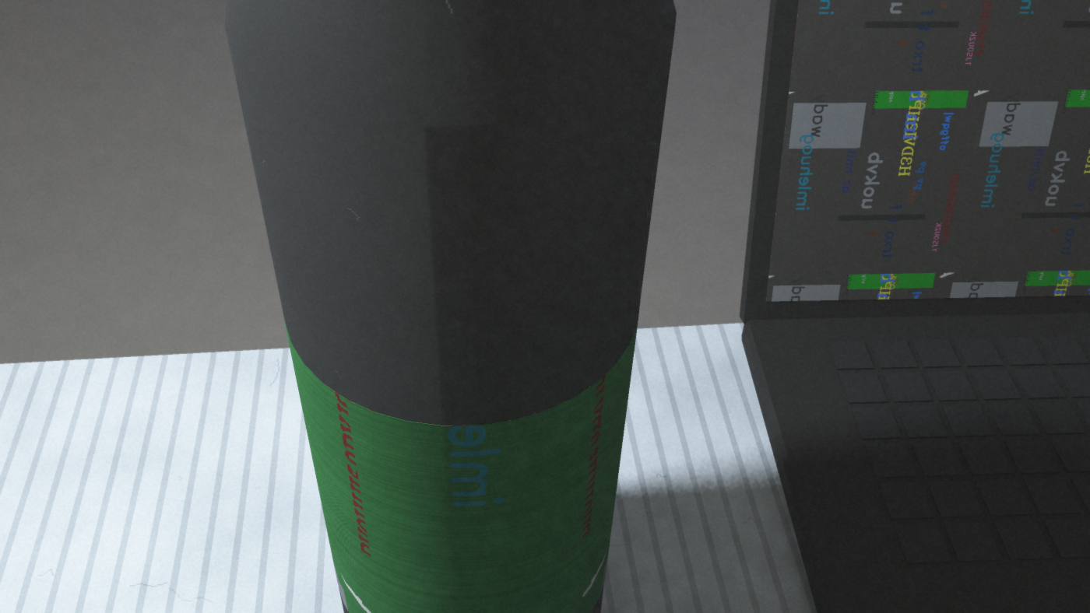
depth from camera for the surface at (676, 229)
Depth: 1684 millimetres.
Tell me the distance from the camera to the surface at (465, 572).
It's roughly 265 millimetres from the lens.
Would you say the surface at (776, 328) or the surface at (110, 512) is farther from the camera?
The surface at (776, 328), I'd say.
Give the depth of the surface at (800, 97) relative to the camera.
Approximately 415 millimetres.
